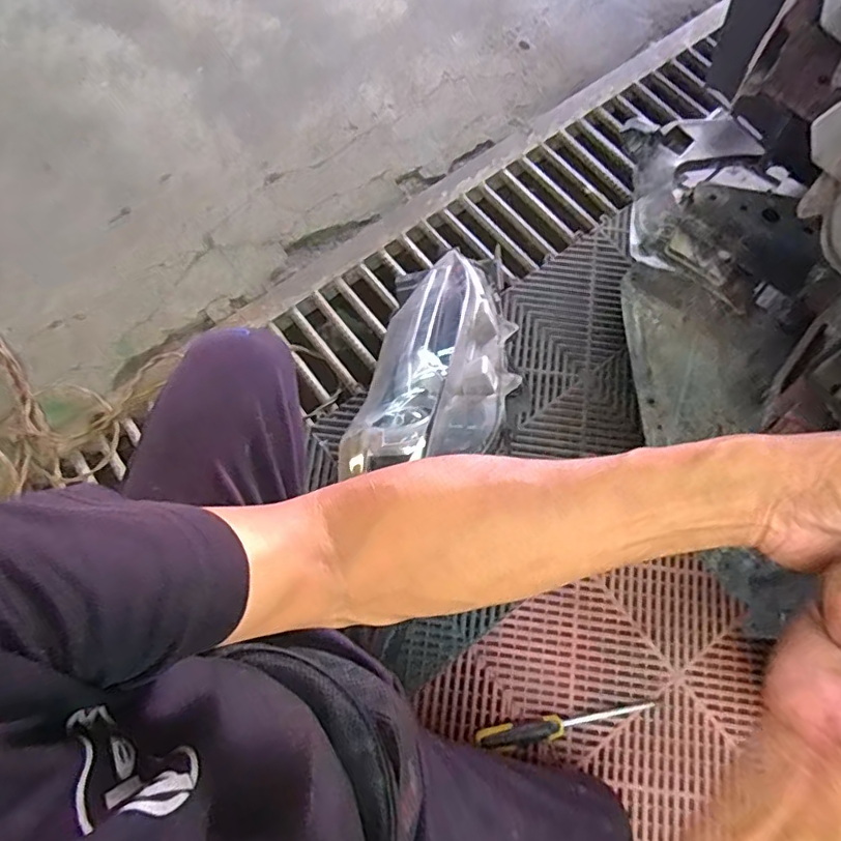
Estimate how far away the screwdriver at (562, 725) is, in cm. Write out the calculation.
Opposite edges: (474, 742), (654, 706)
Real size across the view ≈ 23.5 cm
Apparent size = √((654 − 474)² + (742 − 706)²) = 184 px
Focal length ≈ 590 px
Depth = focal length × real size ÷ apparent size = 590 × 23.5 ÷ 184 = 75.4 cm
